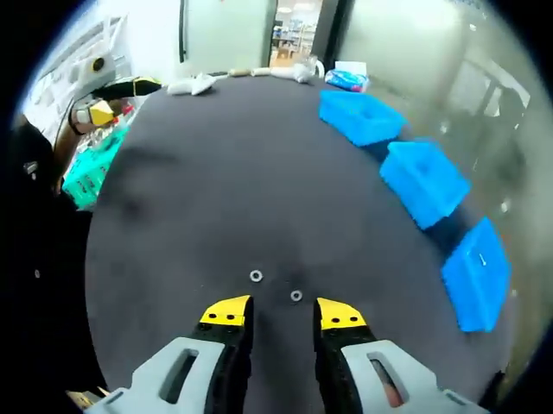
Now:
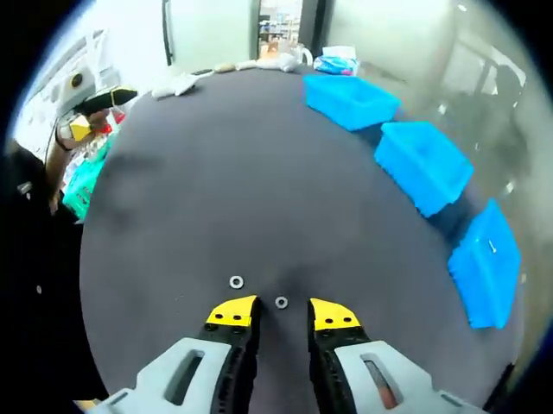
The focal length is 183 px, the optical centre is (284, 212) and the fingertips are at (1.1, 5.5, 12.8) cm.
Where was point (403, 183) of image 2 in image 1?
[404, 198]
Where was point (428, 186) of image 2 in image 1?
[426, 201]
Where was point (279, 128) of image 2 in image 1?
[294, 139]
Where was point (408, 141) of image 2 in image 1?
[411, 159]
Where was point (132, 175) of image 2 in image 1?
[145, 169]
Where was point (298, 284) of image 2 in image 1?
[306, 283]
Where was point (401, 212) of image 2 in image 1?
[400, 225]
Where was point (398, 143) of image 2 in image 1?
[402, 161]
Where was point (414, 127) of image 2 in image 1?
[418, 146]
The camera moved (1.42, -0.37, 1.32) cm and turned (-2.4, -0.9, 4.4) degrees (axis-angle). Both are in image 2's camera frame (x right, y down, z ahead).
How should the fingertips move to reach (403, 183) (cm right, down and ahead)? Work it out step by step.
In image 1: (404, 198)
Lens distortion: too large to triangulate
Depth by eye ≈ 18.6 cm
Right of the camera ≈ 14.4 cm
Down from the camera ≈ -3.5 cm
From the fingertips = (right, down, depth) - fingertips = (14.4, -3.5, 18.6) - (1.1, 5.5, 12.8) = (13.3, -9.0, 5.8) cm
Between the fingers? no
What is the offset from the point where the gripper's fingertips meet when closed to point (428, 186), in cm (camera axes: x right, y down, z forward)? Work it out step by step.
In image 1: (426, 201)
Lens distortion: too large to triangulate
Depth by eye ≈ 15.4 cm
Right of the camera ≈ 15.7 cm
Down from the camera ≈ -2.8 cm
From the fingertips = (right, down, depth) - fingertips = (15.7, -2.8, 15.4) - (1.1, 5.5, 12.8) = (14.6, -8.3, 2.6) cm
Between the fingers? no
